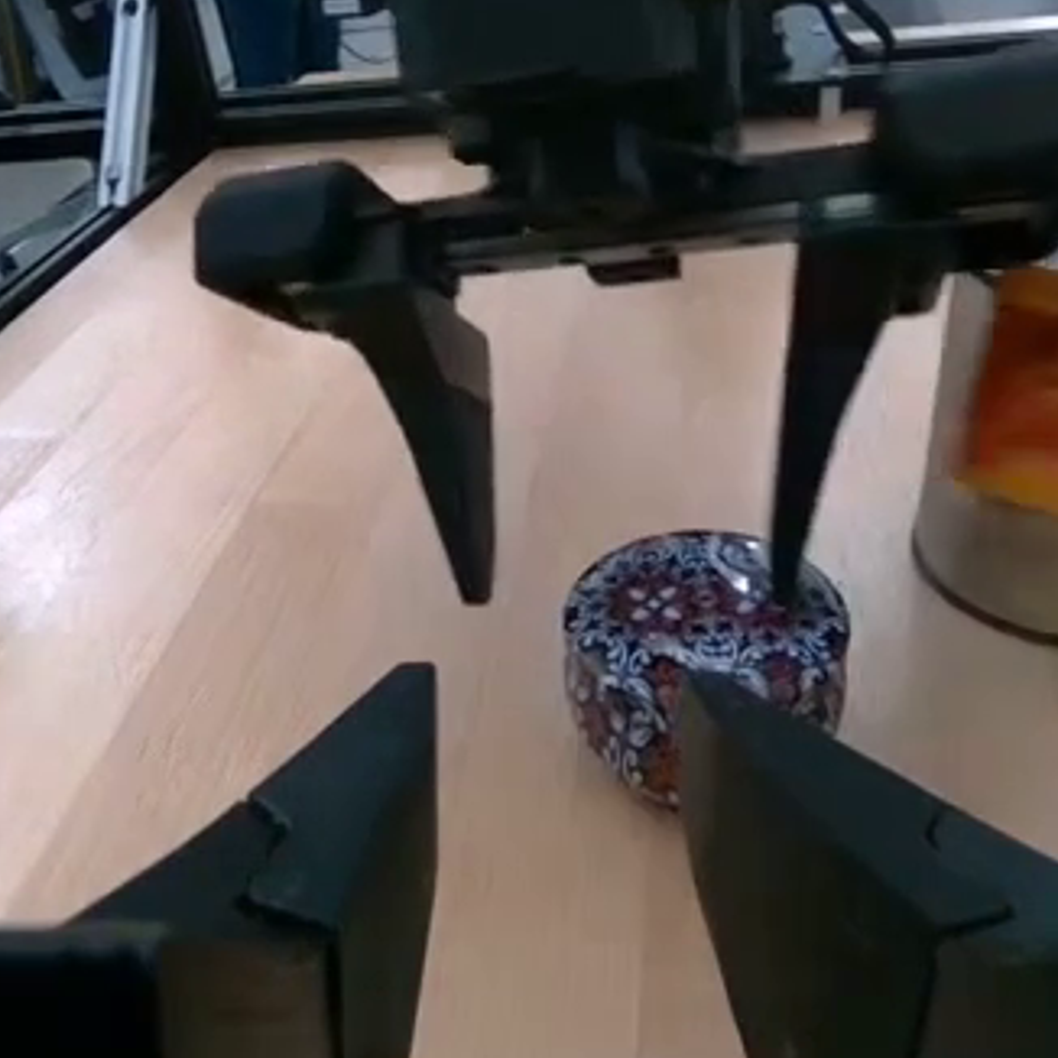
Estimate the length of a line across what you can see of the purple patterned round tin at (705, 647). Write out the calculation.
Real size ≈ 6.3 cm
Edges: (571, 712), (832, 587)
Size in the image = √((832 − 571)² + (712 − 587)²) = 289 px
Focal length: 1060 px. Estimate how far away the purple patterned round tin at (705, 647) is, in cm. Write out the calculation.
Depth = focal length × real size / size in the image = 1060 × 6.3 / 289 = 23.1 cm
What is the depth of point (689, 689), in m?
0.10
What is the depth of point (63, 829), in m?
0.25
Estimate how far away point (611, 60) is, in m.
0.17
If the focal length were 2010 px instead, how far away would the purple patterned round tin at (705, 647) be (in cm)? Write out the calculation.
Depth = focal length × real size / size in the image = 2010 × 6.3 / 289 = 43.8 cm
